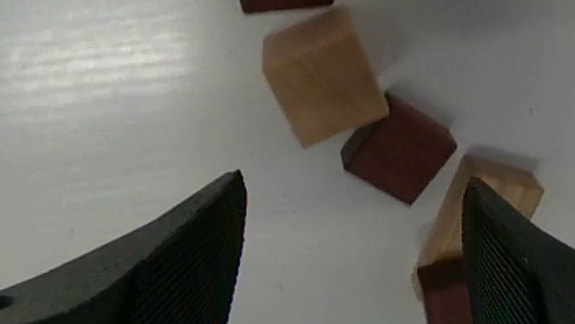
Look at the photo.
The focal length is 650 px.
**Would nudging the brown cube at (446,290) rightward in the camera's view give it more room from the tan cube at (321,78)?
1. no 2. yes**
2.

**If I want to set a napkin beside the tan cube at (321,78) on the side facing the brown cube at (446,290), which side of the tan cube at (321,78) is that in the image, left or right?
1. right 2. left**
1.

